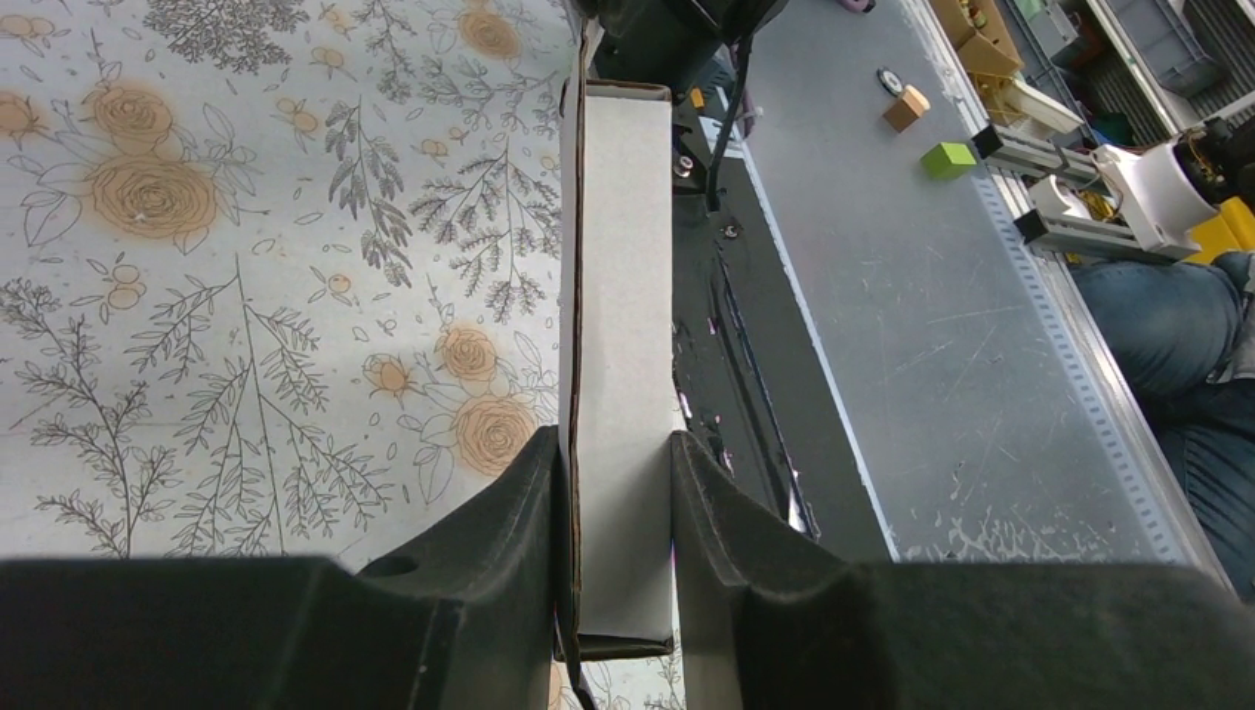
> Planning a pinch grasp on the paper box at column 616, row 420: how wide is it? (in inches) No need to be exact.
1 inch.
> Measure longest side of the paper box at column 616, row 420. (in inches) No need to be exact.
5 inches.
